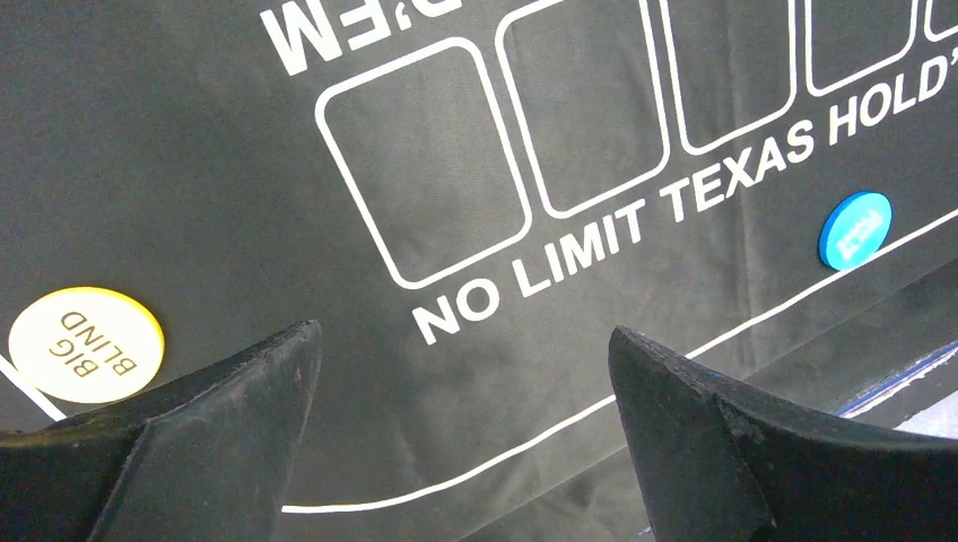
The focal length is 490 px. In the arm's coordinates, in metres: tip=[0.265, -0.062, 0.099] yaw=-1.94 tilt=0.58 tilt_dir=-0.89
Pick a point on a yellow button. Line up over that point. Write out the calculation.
Yellow button: pixel (85, 335)
Going straight down, the gripper lands at: (408, 250)
Offset right in the picture ≈ -0.130 m
Offset up in the picture ≈ -0.020 m
Picture right, in the arm's axes = (cos(yaw), sin(yaw)) = (cos(-1.94), sin(-1.94)) = (-0.361, -0.933)
Picture up, in the arm's axes = (-sin(yaw), cos(yaw)) = (0.933, -0.361)
Move = offset right × picture right + offset up × picture up = -0.130 × (-0.361, -0.933) + (-0.020) × (0.933, -0.361) = (0.028, 0.129) m
Target = tip + move = (0.265, -0.062) + (0.028, 0.129) = (0.293, 0.067) m
Distance to move = √(0.028² + 0.129²) = 0.132 m
Already lined up (within 0.02 m)? 0.132 ≥ 0.02, so no
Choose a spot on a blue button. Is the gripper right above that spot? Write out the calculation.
Blue button: pixel (860, 220)
Going straight down, the gripper lands at: (408, 250)
Offset right in the picture ≈ 0.279 m
Offset up in the picture ≈ -0.007 m (measured in the arm's xy plane; from this camera angle, the point appears above the landing spot)
Picture right, in the arm's axes = (cos(yaw), sin(yaw)) = (cos(-1.94), sin(-1.94)) = (-0.361, -0.933)
Picture up, in the arm's axes = (-sin(yaw), cos(yaw)) = (0.933, -0.361)
Move = offset right × picture right + offset up × picture up = 0.279 × (-0.361, -0.933) + (-0.007) × (0.933, -0.361) = (-0.107, -0.258) m
Target = tip + move = (0.265, -0.062) + (-0.107, -0.258) = (0.158, -0.320) m
Distance to move = √((-0.107)² + (-0.258)²) = 0.279 m
Lined up (within 0.02 m)? 0.279 ≥ 0.02, so no
